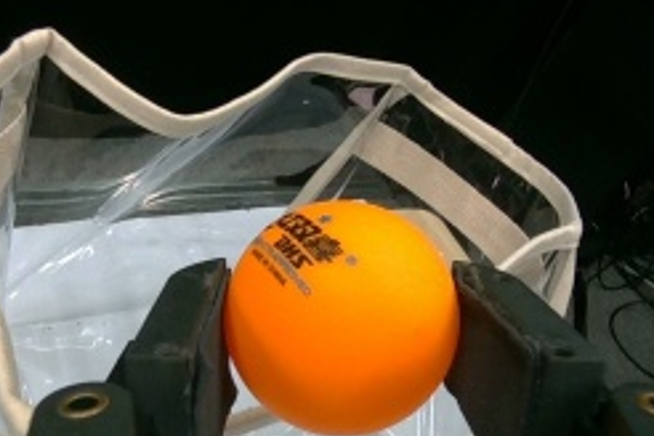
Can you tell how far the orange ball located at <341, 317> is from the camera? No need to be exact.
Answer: 7 centimeters.
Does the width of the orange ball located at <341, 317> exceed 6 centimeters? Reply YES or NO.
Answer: NO.
